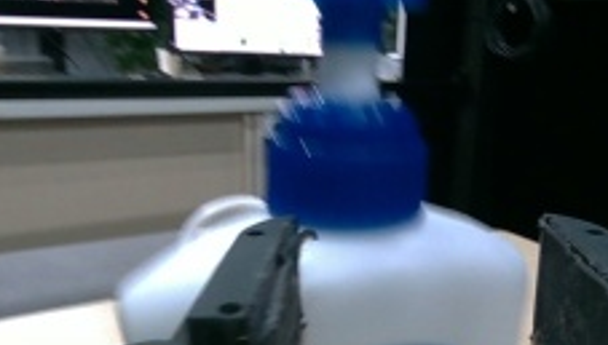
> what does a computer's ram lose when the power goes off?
it loses the data it was temporarily holding, since ram is volatile memory.
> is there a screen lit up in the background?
yes, there is.
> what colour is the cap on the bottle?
the cap is blue.
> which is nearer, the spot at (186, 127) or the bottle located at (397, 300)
the bottle located at (397, 300)
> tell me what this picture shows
a blurry close-up of a white bottle with a coloured pump-style top between two dark gripper fingers, with screens in the background.
